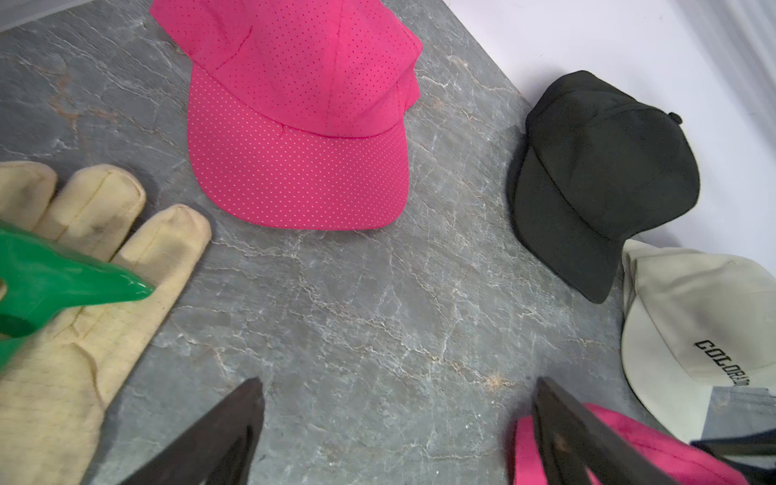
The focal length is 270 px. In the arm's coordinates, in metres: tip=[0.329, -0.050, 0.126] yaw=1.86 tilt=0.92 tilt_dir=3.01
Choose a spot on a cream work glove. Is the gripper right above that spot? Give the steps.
Cream work glove: at (138, 342)
Going straight down, the gripper lands at: (313, 367)
Offset right in the image ≈ -0.098 m
Offset up in the image ≈ 0.015 m
Image right, in the arm's axes = (cos(yaw), sin(yaw)) = (cos(1.86), sin(1.86)) = (-0.285, 0.958)
Image up, in the arm's axes = (-sin(yaw), cos(yaw)) = (-0.958, -0.285)
Move = offset right * image right + offset up * image up = -0.098 * (-0.285, 0.958) + 0.015 * (-0.958, -0.285) = (0.014, -0.098) m
Target = tip + move = (0.329, -0.050) + (0.014, -0.098) = (0.343, -0.148) m
Distance to move = sqrt(0.014^2 + (-0.098)^2) = 0.099 m
Lined up (within 0.02 m)? 0.099 >= 0.02, so no
